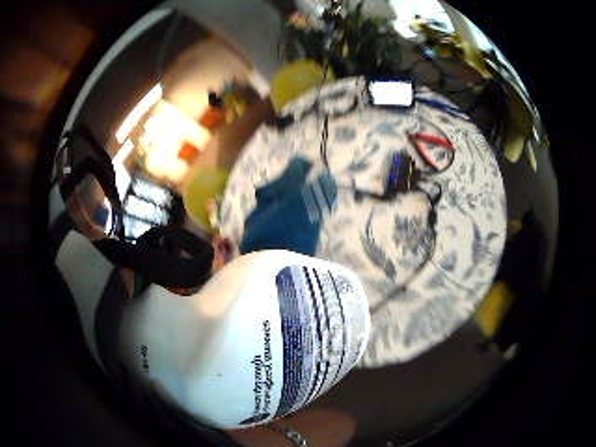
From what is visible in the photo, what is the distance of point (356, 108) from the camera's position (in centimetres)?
34.4

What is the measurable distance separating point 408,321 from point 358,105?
558 millimetres

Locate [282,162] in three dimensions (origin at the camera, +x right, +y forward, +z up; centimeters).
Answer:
(-6.4, 42.8, 16.7)

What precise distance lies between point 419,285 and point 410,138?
309mm

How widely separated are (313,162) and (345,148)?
0.091m

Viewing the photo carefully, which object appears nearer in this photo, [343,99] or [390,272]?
[390,272]

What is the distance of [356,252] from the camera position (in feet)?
0.829

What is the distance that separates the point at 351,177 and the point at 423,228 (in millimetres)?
181

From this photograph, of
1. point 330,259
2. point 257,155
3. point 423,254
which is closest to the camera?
point 423,254

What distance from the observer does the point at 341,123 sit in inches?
13.99

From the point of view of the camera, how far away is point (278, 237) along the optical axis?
0.313 m

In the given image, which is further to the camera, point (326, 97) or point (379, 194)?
point (326, 97)

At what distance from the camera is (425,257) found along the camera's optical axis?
0.186 meters

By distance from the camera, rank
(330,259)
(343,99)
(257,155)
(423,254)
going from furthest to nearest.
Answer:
(257,155) → (343,99) → (330,259) → (423,254)

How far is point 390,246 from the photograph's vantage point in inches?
8.83

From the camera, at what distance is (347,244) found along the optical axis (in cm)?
26.6

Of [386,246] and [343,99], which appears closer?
[386,246]

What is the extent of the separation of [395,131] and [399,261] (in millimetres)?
299

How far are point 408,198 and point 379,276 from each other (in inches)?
6.19

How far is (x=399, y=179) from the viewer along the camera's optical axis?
0.232 metres

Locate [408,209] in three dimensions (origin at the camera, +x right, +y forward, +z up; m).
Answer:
(0.198, 0.223, 0.011)

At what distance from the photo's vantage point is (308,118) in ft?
1.433

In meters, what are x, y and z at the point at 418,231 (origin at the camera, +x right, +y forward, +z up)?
(0.206, 0.205, -0.030)
